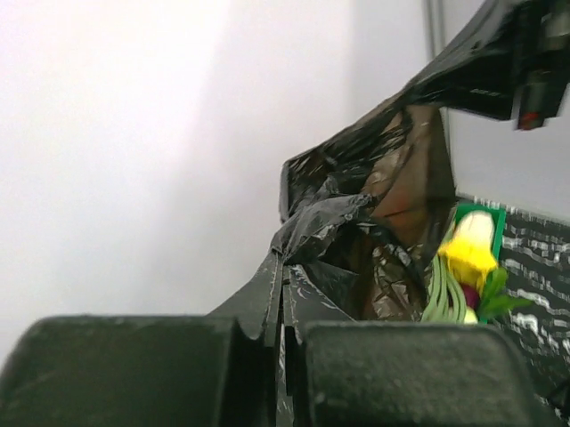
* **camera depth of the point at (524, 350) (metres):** 0.584
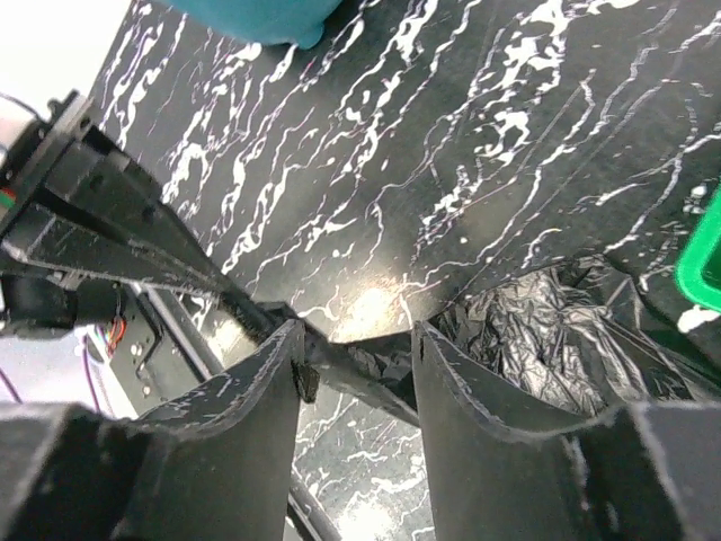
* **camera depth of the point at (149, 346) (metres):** 0.553
